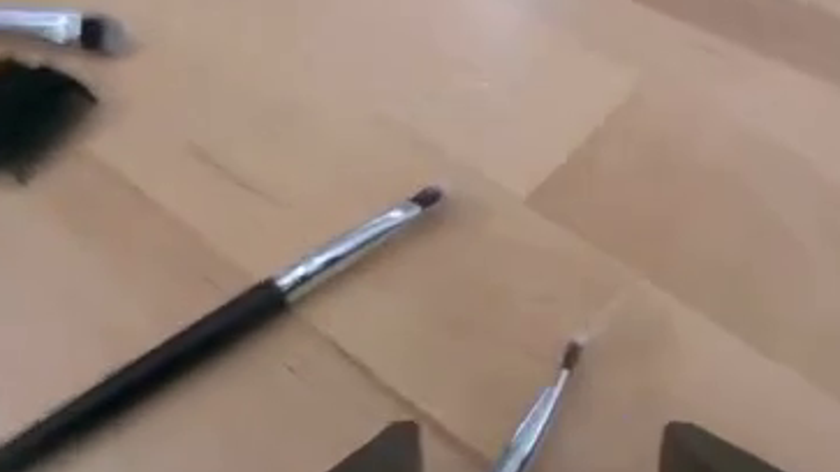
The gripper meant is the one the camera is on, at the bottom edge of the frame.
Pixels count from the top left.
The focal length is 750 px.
Seen from the gripper's frame, the fingertips reach the silver collar @ x=350, y=251 by moving 3.5 cm to the left, 1.9 cm up and 4.4 cm forward.
The gap between the jaw tips and the thin brush @ x=519, y=443 is about 1.7 cm.
